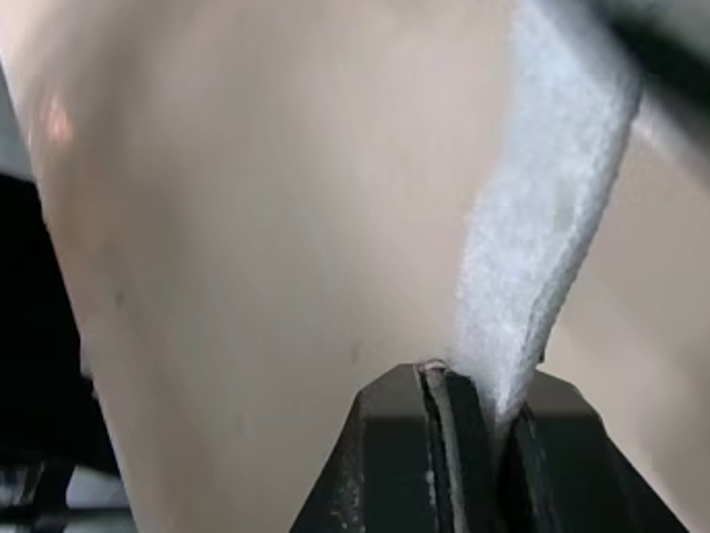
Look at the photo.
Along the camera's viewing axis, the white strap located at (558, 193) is 8.4 centimetres out.
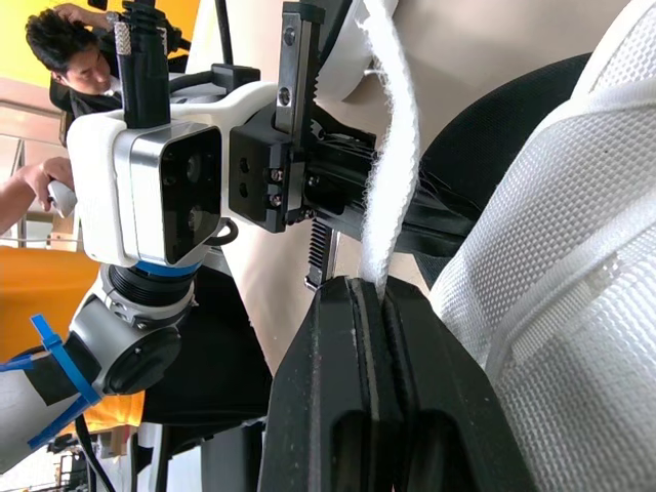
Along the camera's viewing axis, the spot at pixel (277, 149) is 14.4 centimetres out.
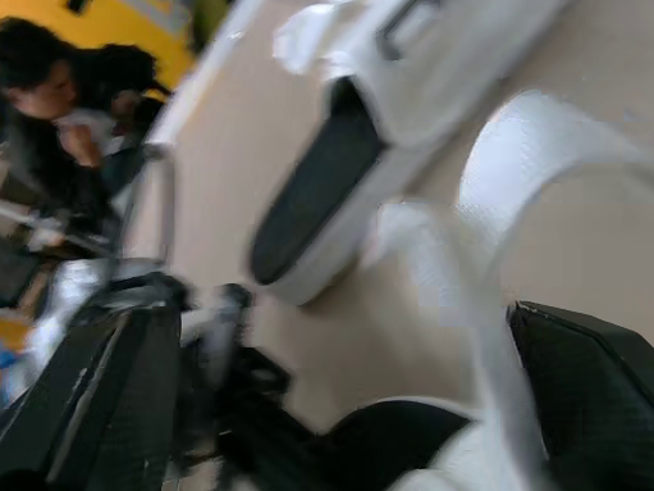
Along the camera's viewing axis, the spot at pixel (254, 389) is 20.7 centimetres out.
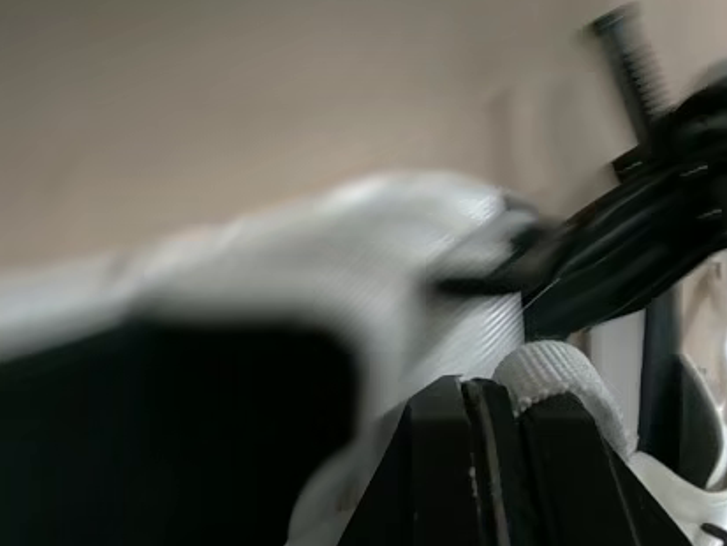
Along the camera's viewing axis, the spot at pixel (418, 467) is 6.7 centimetres out.
